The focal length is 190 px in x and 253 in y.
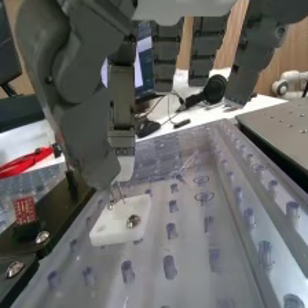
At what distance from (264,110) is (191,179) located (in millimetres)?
210

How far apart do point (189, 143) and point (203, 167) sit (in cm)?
8.5

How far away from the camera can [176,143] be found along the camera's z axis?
29.6 cm

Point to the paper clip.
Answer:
[120, 190]

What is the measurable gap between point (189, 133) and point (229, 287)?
0.794ft

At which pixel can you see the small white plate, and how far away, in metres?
(119, 232), 0.129 metres

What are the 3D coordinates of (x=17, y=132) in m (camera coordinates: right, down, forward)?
(-0.841, -0.095, 1.131)

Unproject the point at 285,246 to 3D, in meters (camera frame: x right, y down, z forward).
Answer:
(0.066, 0.036, 0.096)

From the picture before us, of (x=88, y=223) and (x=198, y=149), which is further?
(x=198, y=149)

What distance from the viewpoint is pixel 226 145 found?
230 millimetres

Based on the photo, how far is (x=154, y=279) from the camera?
0.100 m

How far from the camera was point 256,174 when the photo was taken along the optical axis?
6.18 inches

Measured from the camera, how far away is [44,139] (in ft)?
4.259

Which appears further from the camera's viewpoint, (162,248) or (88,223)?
(88,223)

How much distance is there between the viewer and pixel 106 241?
0.430ft

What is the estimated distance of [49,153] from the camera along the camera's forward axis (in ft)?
3.145

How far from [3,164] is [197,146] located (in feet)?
3.852

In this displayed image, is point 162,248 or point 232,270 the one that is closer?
point 232,270

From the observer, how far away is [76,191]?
8.41 inches
